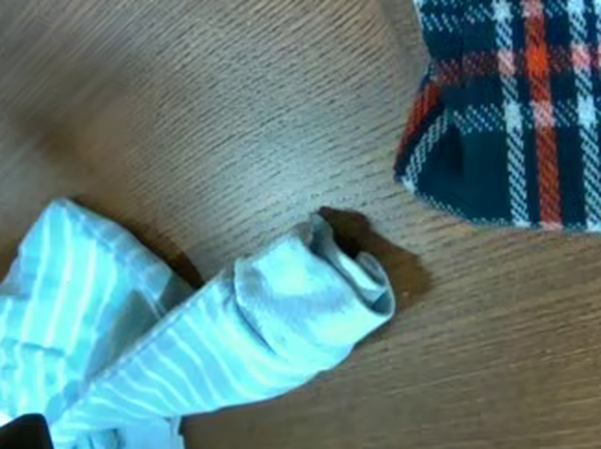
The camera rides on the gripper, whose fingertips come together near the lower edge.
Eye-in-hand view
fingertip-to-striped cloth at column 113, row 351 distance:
18cm.
